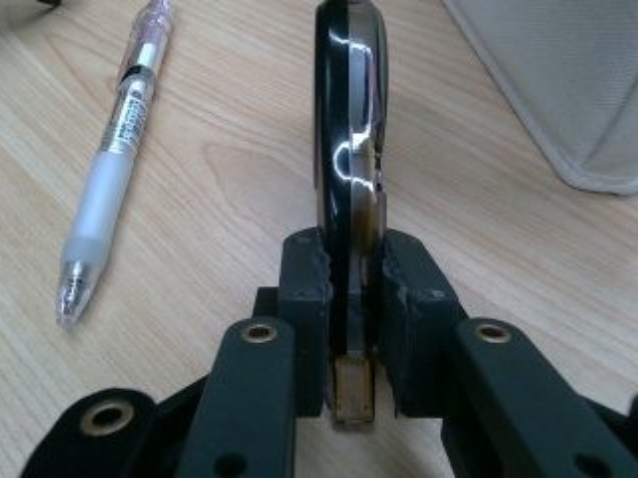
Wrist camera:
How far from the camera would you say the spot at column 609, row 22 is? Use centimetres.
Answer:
about 9.0 centimetres
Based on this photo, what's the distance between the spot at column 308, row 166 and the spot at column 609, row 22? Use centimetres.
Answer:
about 8.3 centimetres
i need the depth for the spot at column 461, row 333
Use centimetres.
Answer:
about 6.9 centimetres
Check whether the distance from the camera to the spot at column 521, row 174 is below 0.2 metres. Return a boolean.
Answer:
true
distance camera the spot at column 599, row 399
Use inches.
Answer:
about 3.8 inches
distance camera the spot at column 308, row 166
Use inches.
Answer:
about 5.5 inches
